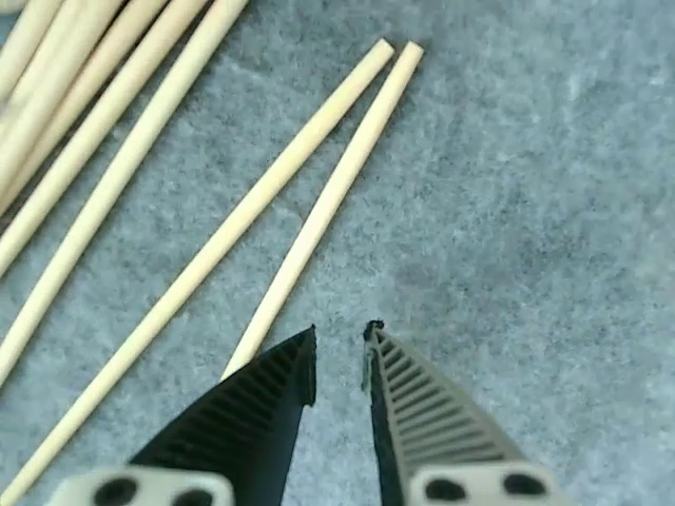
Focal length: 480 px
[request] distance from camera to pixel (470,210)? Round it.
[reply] I'd estimate 13 cm.
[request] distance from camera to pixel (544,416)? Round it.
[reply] I'd estimate 16 cm.
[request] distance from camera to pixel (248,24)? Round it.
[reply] I'd estimate 11 cm.
